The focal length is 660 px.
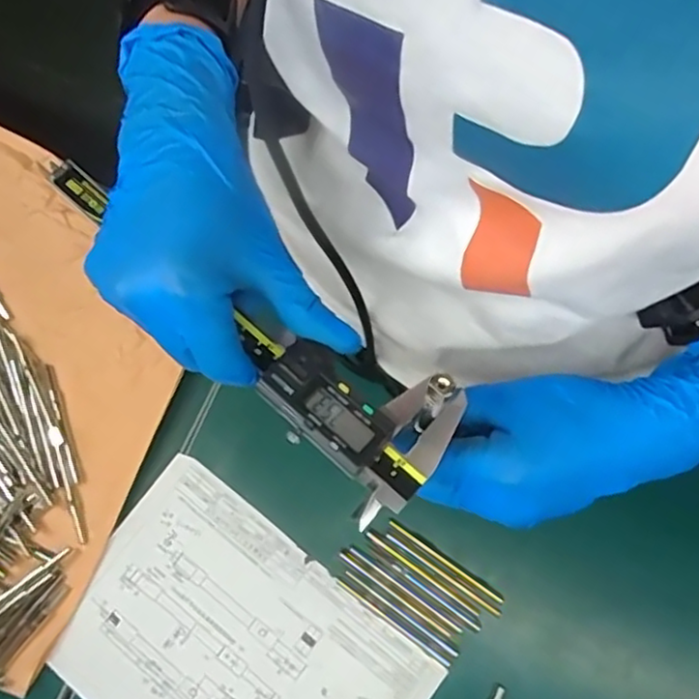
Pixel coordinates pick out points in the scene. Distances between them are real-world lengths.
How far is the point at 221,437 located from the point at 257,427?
33mm

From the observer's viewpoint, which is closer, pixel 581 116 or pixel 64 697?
pixel 581 116

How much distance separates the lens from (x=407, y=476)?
10.88 inches

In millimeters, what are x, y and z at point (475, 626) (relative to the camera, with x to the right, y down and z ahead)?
(105, 231, 556)

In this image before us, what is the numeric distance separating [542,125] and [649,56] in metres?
0.033

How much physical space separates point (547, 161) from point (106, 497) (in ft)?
1.624

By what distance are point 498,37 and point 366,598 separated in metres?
0.477

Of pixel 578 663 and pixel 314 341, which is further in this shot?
pixel 578 663

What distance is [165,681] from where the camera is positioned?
0.558 m

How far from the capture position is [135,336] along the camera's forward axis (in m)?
0.590

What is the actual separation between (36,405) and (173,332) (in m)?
0.391

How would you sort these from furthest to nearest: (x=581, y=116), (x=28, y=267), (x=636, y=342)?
1. (x=28, y=267)
2. (x=636, y=342)
3. (x=581, y=116)

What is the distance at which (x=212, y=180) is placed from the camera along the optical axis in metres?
0.264

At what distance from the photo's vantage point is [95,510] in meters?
0.576

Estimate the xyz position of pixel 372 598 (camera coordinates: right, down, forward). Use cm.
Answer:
(2.0, 21.0, 56.1)

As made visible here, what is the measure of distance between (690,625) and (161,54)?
23.03 inches

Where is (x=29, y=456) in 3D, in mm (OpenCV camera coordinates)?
(-284, 95, 589)

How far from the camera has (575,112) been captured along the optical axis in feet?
0.627

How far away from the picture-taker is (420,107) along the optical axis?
0.744 ft

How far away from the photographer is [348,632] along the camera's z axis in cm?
56.2

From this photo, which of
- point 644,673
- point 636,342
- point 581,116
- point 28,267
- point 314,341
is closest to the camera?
point 581,116

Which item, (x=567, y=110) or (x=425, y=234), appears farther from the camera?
(x=425, y=234)

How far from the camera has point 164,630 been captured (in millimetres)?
566
